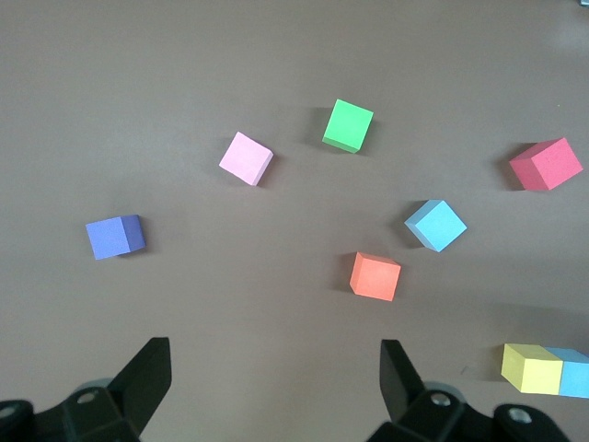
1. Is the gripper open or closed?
It is open.
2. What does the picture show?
Several colourful blocks are scattered on a plain grey surface, with two black gripper fingers at the bottom edge.
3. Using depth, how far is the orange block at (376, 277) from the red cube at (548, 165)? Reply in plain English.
The distance of the orange block at (376, 277) from the red cube at (548, 165) is about 0.319 metres.
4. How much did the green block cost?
The photo can't tell me the green block's price.
